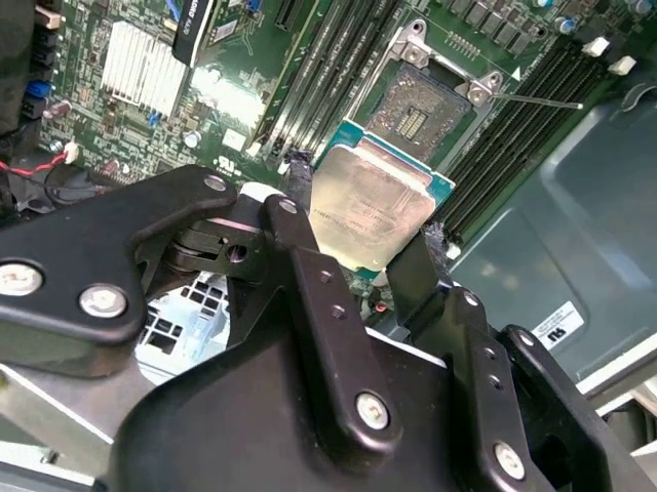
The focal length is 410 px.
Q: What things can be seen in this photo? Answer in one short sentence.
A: The photo shows a gripper holding a CPU, a motherboard with an open socket and memory slots, a heatsink, some cables and a metal case.
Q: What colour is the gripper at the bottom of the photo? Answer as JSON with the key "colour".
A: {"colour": "black"}
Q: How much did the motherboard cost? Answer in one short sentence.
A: I can't tell from the photo what the motherboard cost.
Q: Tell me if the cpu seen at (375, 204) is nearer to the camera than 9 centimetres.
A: no
